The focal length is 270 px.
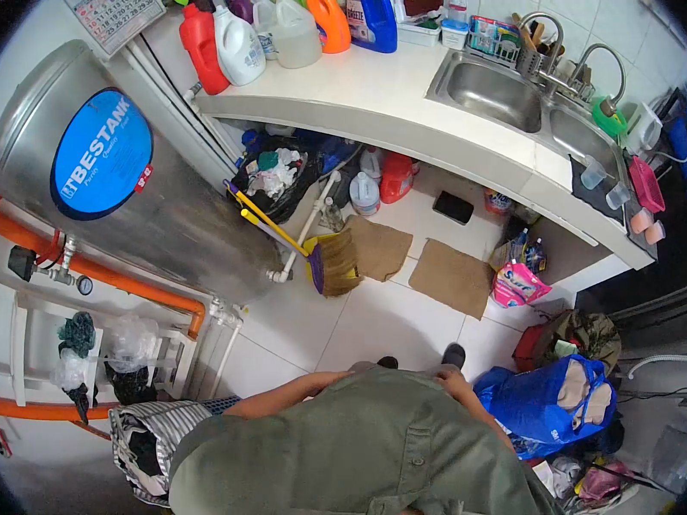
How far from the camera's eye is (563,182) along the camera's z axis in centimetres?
63.2

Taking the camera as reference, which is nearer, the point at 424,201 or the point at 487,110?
the point at 487,110

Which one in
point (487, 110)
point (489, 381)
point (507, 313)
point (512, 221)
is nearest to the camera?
point (487, 110)

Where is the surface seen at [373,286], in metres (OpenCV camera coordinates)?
(0.147, 0.143, 1.281)

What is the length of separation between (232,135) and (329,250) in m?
0.752

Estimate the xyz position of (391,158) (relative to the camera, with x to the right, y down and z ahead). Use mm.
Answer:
(234, -487, 1219)

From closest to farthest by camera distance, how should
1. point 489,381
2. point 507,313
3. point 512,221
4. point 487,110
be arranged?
point 487,110 < point 489,381 < point 507,313 < point 512,221

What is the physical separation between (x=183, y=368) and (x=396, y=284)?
3.735 ft

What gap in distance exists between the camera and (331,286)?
129.2cm

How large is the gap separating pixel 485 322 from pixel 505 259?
1.087 feet

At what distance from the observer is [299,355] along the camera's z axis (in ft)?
4.067

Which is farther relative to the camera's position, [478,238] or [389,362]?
[478,238]

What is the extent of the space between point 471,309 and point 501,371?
0.350m

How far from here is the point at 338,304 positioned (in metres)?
1.288

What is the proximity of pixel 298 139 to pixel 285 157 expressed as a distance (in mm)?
104

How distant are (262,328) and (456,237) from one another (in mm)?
1125

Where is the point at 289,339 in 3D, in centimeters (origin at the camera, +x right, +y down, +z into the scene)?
(-27.4, 41.6, 127.7)

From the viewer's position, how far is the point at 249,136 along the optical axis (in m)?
1.145

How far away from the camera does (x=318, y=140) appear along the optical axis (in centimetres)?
108.7

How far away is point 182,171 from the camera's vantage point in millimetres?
673

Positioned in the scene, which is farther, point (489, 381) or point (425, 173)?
point (425, 173)

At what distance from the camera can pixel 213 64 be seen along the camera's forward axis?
59.4 cm

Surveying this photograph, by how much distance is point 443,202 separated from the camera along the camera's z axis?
1.359m
